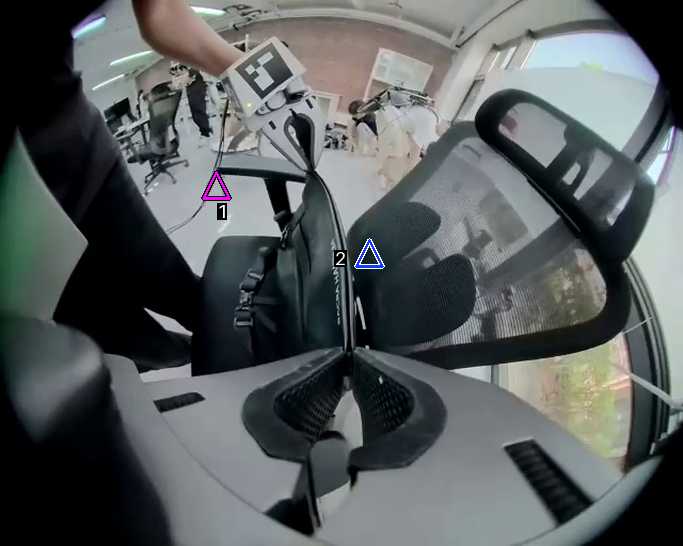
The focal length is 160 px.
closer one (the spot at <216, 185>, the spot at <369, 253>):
spot at <369, 253>
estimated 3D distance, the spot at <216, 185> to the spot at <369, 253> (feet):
6
